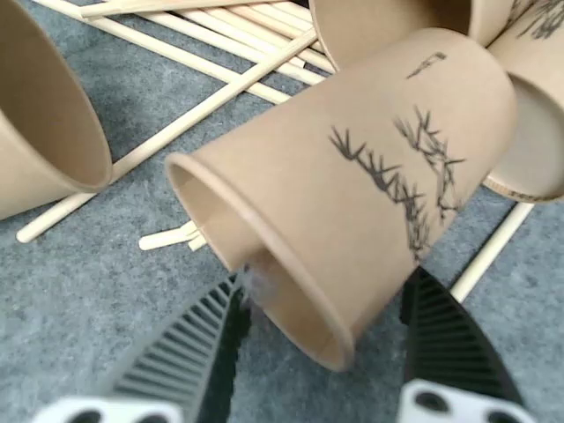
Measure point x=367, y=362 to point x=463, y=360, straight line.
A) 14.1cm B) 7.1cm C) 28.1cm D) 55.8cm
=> B
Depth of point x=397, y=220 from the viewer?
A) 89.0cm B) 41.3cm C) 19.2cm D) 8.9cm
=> D
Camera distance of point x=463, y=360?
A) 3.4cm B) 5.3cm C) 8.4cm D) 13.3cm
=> C
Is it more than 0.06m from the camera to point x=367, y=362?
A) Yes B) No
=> A
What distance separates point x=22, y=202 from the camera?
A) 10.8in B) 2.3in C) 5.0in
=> C
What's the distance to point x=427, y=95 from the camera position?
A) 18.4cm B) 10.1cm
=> B
